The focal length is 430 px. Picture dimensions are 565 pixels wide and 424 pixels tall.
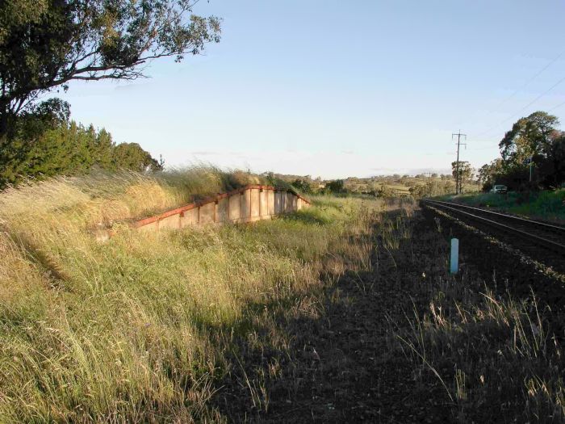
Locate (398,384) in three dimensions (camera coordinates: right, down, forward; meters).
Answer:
(1.12, 1.67, 4.21)

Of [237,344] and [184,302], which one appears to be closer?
[237,344]

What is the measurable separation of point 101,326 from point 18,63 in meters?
13.1

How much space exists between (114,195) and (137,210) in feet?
2.27

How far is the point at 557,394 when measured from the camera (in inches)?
134

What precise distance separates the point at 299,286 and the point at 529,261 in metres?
6.28

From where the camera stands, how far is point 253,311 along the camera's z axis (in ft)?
20.9

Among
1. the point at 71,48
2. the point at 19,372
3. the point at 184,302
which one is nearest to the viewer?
the point at 19,372

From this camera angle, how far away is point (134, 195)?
11.6 metres

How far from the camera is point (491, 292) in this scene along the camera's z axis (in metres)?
6.96

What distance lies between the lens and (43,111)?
17.1 metres

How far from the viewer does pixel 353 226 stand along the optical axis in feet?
59.0

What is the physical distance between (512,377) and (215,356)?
2.94 meters

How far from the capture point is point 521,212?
104 feet

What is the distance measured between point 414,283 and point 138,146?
2002 inches

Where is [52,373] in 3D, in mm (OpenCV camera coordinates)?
(-2127, 1490, 4012)

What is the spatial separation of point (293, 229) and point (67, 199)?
8.01 metres

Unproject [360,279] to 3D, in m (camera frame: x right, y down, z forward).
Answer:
(1.49, 1.28, 8.34)

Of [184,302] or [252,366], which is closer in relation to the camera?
[252,366]

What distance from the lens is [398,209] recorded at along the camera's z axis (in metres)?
36.9

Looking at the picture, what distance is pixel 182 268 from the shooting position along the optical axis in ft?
24.5

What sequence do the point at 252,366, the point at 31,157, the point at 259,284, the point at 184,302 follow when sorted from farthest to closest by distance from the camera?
the point at 31,157
the point at 259,284
the point at 184,302
the point at 252,366

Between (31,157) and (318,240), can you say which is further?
(31,157)
